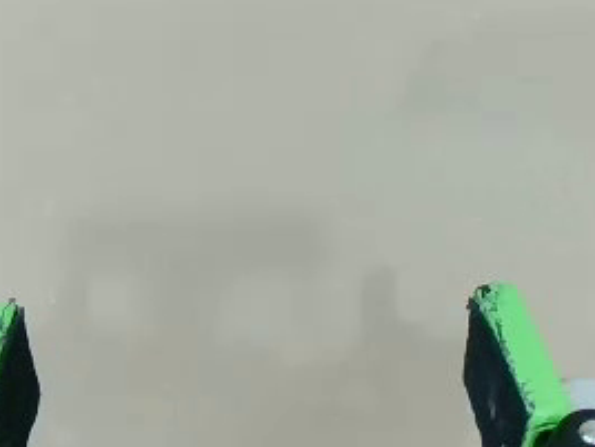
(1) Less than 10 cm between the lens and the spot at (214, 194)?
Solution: No.
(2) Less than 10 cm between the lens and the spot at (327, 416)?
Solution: No.
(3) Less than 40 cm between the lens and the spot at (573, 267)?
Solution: Yes.
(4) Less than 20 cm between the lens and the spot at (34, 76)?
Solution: No.
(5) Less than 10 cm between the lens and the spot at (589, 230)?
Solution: No.
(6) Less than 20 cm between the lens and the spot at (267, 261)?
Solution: No.
